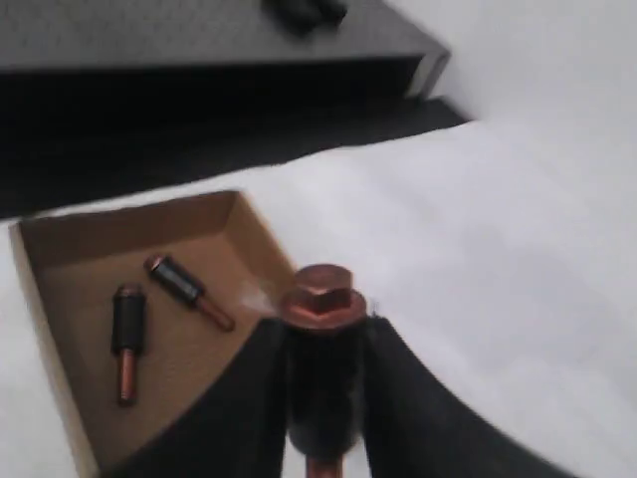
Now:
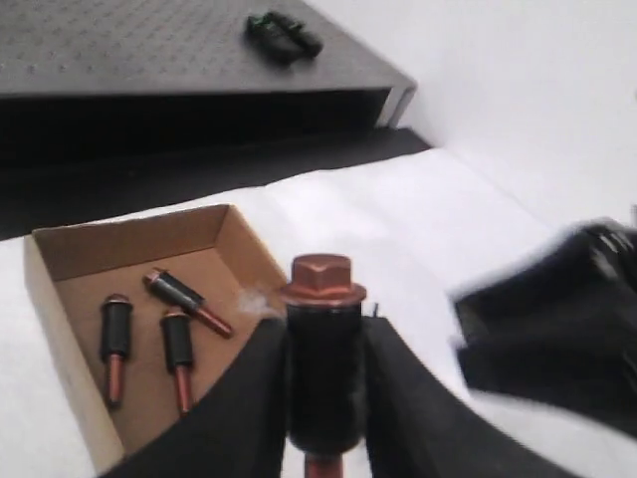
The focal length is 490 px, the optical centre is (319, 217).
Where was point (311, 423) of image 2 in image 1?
moved
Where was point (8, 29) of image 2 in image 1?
out of view
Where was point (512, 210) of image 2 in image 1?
[555, 189]
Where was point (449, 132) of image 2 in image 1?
[486, 104]
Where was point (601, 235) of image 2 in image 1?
moved
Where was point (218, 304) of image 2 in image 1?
[223, 294]
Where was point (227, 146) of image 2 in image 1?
[242, 122]
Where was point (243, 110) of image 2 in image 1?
[258, 81]
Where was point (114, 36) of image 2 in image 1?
[121, 3]
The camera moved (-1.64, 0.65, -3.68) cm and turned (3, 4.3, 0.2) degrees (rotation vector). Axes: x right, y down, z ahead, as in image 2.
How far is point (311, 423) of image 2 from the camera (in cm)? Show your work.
Same point in image 1: it moved, so can't triangulate
Depth ≈ 10.2 cm
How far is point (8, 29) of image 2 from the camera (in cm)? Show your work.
Same point in image 1: out of view, so can't triangulate
Depth ≈ 44.1 cm
